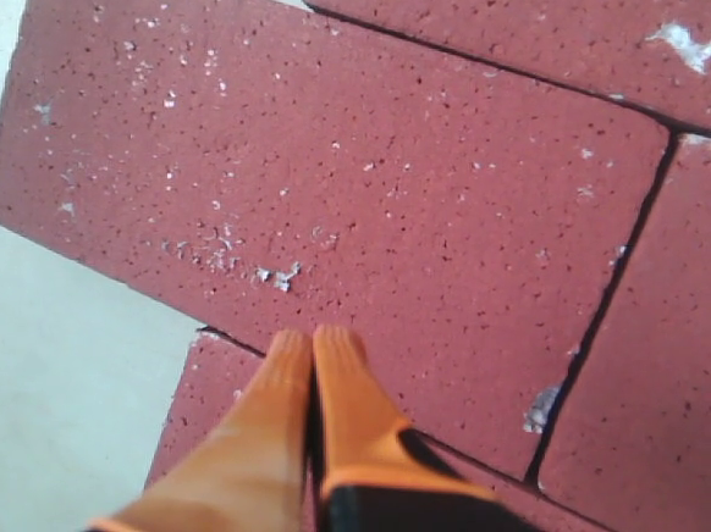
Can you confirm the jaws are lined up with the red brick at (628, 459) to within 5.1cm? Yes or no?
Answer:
no
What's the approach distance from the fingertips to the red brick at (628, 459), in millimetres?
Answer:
Looks like 41mm.
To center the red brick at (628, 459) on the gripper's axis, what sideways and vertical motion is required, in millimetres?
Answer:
Move 93mm to the right and 60mm down.
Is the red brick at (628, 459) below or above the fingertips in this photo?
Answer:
The red brick at (628, 459) appears below the fingertips in the photo.
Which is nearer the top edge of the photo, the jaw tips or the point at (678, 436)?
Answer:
The jaw tips are closer to the top edge than the point at (678, 436).
